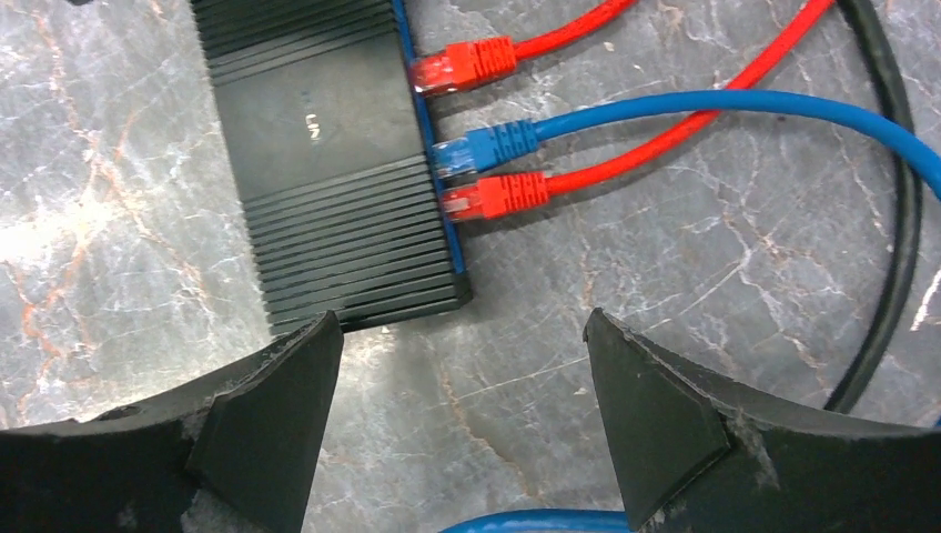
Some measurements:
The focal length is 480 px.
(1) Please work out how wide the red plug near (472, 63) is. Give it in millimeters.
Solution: 15 millimeters
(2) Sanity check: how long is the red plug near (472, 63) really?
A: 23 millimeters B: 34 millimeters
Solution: B
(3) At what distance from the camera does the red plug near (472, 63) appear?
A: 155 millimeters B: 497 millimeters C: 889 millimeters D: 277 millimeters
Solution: A
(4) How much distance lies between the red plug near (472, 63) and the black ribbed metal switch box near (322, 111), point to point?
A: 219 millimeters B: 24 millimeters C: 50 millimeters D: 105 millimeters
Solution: C
